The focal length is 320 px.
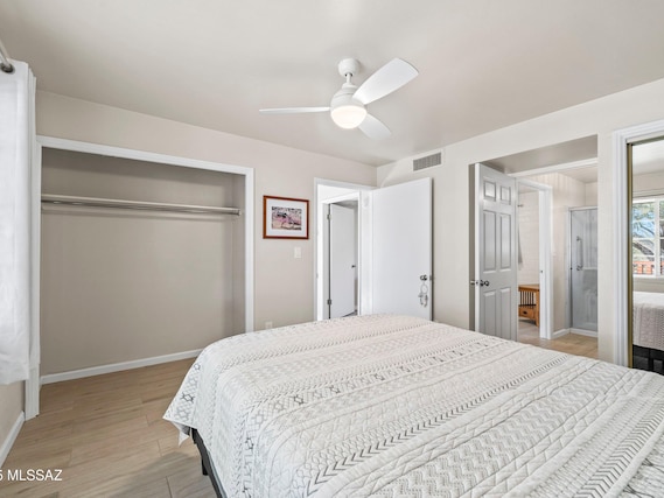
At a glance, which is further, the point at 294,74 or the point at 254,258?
the point at 254,258

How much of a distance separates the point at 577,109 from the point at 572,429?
2573 mm

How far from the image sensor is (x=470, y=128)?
3033 millimetres

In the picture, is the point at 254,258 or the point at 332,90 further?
the point at 254,258

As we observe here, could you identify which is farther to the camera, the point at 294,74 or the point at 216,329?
the point at 216,329

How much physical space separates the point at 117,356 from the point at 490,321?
383 centimetres

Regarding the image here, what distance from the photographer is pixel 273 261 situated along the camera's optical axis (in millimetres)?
3493

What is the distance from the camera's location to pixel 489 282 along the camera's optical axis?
10.6ft

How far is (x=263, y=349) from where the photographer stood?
1686mm

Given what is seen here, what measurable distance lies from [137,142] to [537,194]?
5.23 metres

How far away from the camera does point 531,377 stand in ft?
4.44

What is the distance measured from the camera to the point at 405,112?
8.79 ft

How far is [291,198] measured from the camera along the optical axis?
3.61 meters

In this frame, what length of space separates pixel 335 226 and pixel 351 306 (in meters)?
1.42

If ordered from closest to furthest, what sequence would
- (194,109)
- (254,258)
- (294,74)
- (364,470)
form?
(364,470), (294,74), (194,109), (254,258)

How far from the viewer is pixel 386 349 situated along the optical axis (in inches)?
67.0

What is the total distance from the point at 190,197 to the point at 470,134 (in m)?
3.13

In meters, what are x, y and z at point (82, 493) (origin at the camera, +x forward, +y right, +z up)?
(1.65, -1.27, -1.24)

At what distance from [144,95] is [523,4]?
2.50 meters

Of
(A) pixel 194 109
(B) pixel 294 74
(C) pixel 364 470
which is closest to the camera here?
(C) pixel 364 470

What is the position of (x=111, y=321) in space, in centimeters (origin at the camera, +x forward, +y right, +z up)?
(331, -225, -74)

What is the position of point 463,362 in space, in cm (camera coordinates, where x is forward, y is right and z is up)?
(152, 62, -53)

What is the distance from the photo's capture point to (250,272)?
3.34m
